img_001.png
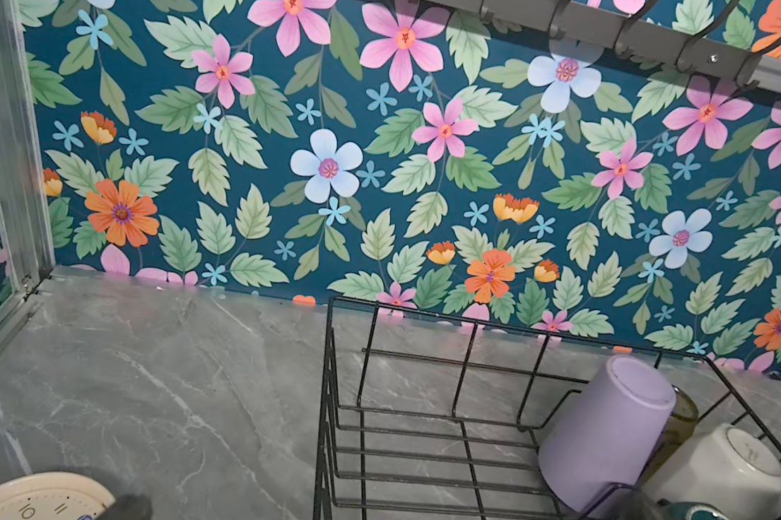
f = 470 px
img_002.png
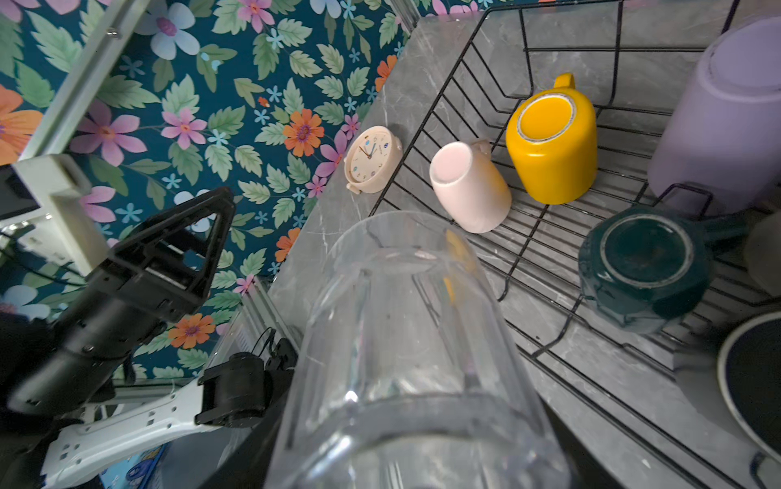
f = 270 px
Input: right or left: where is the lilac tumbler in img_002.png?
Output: Right.
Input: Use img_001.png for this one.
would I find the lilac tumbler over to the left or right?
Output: Right.
